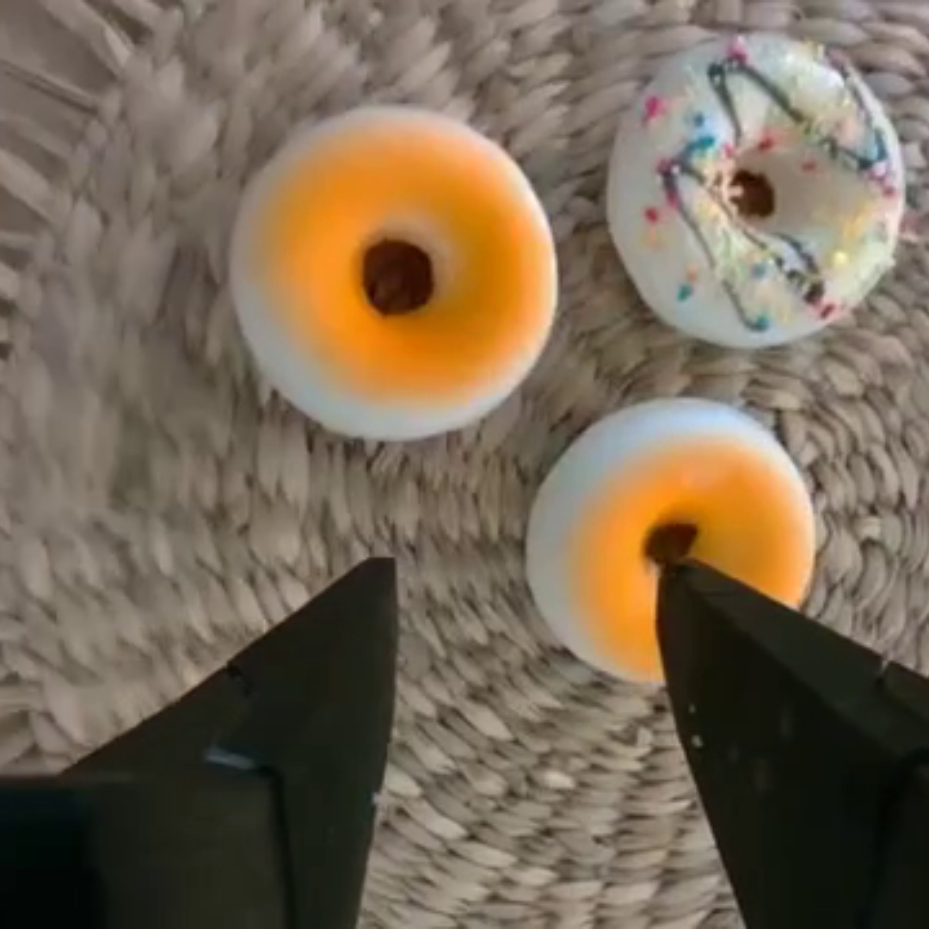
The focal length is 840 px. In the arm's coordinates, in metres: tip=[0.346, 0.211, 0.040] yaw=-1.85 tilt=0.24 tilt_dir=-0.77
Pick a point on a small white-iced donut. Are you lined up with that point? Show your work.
Small white-iced donut: at (754, 169)
Spot straight below the gripper: (498, 529)
Gap right in the picture ≈ 0.039 m
Gap up in the picture ≈ 0.061 m
Picture right, in the arm's axes = (cos(yaw), sin(yaw)) = (cos(-1.85), sin(-1.85)) = (-0.276, -0.961)
Picture up, in the arm's axes = (-sin(yaw), cos(yaw)) = (0.961, -0.276)
Move = gap right × picture right + gap up × picture up = 0.039 × (-0.276, -0.961) + 0.061 × (0.961, -0.276) = (0.048, -0.054) m
New position = tip + move = (0.346, 0.211) + (0.048, -0.054) = (0.394, 0.157) m
Distance to move = √(0.048² + (-0.054)²) = 0.072 m
Lined up (within 0.02 m)? 0.072 ≥ 0.02, so no
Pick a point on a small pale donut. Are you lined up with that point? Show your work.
Small pale donut: at (393, 249)
Spot straight below the gripper: (498, 529)
Gap right in the picture ≈ -0.019 m
Gap up in the picture ≈ 0.048 m
Picture right, in the arm's axes = (cos(yaw), sin(yaw)) = (cos(-1.85), sin(-1.85)) = (-0.276, -0.961)
Picture up, in the arm's axes = (-sin(yaw), cos(yaw)) = (0.961, -0.276)
Move = gap right × picture right + gap up × picture up = -0.019 × (-0.276, -0.961) + 0.048 × (0.961, -0.276) = (0.051, 0.005) m
New position = tip + move = (0.346, 0.211) + (0.051, 0.005) = (0.397, 0.216) m
Distance to move = √(0.051² + 0.005²) = 0.051 m
Lined up (within 0.02 m)? 0.051 ≥ 0.02, so no
